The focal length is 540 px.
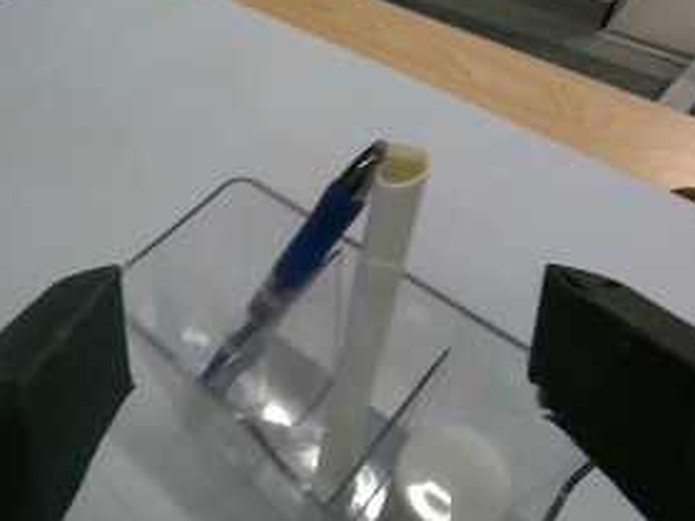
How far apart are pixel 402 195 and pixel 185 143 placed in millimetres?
236

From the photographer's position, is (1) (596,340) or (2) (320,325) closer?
(1) (596,340)

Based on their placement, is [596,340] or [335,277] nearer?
[596,340]

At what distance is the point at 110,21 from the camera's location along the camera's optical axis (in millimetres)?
412

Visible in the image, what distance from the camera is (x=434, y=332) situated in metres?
0.163

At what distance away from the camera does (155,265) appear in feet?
0.530

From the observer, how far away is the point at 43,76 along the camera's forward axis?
0.371 metres

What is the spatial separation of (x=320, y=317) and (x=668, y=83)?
4.959ft

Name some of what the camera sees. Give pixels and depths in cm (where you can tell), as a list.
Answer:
- clear organizer (277, 422)
- white pen (374, 330): 15.6 cm
- blue pen (295, 267): 16.4 cm

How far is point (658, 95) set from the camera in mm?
1377

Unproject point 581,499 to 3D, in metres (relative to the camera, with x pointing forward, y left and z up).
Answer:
(0.220, -0.090, -0.093)

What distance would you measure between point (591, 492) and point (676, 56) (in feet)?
5.119

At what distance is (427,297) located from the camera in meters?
0.157

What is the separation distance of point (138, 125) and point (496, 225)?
230 millimetres

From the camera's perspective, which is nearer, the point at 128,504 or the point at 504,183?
the point at 128,504

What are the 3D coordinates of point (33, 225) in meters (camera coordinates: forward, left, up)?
(0.291, 0.180, 0.020)

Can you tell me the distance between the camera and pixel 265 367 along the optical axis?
0.807ft

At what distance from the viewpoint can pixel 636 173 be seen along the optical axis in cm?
35.2
